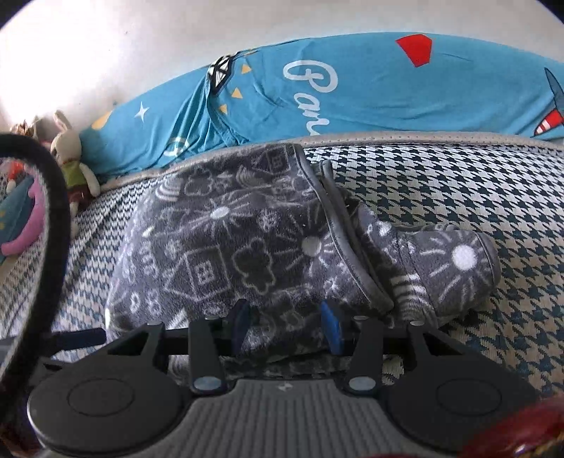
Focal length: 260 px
Given the spot at pixel column 85, row 260 and the spot at pixel column 270, row 262, return the one farther from the camera.
The spot at pixel column 85, row 260
Quick one: depth of the spot at pixel column 273, row 248? No need to be exact.
About 19 centimetres
What's the camera depth reading for the spot at pixel column 423, row 161? No need to be exact.
About 29 centimetres
How far back from the lens is the spot at pixel column 233, row 46? No need to be exact.
About 40 centimetres
What's the depth to the spot at pixel column 317, row 61? No need to be exact.
About 33 centimetres
